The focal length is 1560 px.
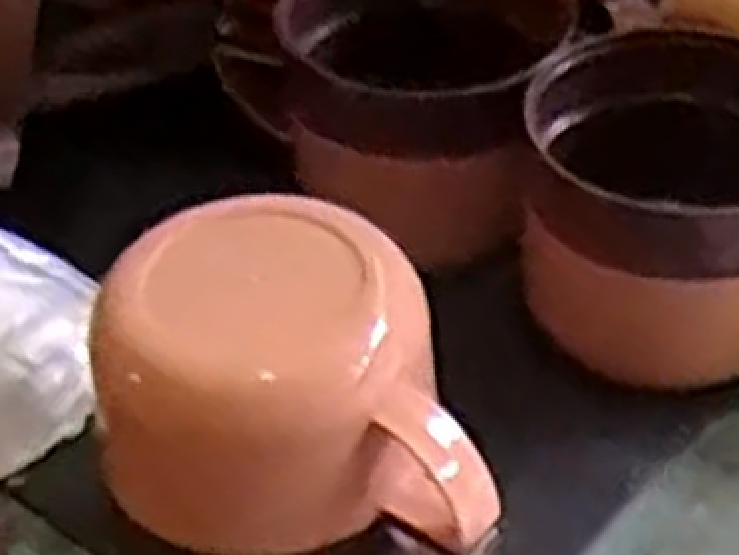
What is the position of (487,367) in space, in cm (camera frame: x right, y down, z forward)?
(4.1, 3.1, 53.6)

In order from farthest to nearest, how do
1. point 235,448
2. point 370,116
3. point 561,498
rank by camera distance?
point 370,116 → point 561,498 → point 235,448

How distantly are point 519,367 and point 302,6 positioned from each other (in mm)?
160

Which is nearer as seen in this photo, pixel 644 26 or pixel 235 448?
pixel 235 448

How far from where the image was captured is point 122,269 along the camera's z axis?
0.477 metres

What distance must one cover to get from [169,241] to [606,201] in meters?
0.141

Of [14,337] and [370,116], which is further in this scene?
[370,116]

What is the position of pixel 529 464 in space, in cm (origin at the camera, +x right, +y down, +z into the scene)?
(5.3, 6.2, 51.6)

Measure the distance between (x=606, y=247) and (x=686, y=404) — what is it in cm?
6.8

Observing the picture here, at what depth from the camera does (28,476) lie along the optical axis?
1.759ft

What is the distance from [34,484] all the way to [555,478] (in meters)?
0.175

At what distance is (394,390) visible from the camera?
0.463 m

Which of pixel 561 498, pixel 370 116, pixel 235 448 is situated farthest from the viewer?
pixel 370 116

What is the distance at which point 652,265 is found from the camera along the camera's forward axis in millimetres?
517

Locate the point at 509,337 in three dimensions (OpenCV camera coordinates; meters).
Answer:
(0.049, 0.021, 0.547)

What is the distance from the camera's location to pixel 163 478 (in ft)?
1.553

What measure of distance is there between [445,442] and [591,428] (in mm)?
79

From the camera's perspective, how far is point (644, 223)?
0.510 m

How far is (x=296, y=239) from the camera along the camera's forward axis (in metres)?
0.473

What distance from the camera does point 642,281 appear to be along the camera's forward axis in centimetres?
52.1

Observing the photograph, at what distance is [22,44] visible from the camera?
53.2 cm

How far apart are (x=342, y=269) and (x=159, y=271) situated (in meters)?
0.054
